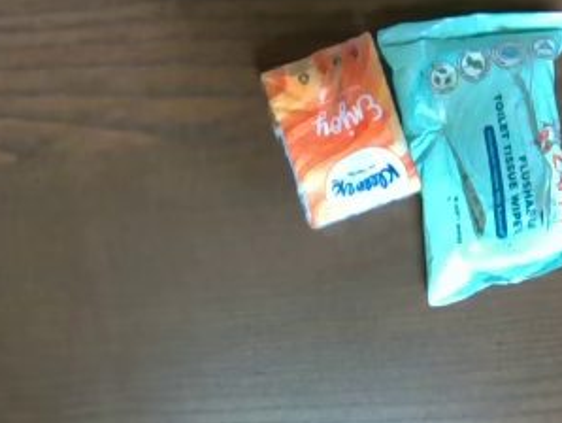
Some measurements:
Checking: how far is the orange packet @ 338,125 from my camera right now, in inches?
approximately 10.7 inches
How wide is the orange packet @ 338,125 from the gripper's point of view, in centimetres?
approximately 5.1 centimetres
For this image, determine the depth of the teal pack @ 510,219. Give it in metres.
approximately 0.258 metres
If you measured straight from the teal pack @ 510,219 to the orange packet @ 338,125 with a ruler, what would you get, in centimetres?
approximately 8.4 centimetres
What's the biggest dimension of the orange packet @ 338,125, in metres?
approximately 0.074 metres
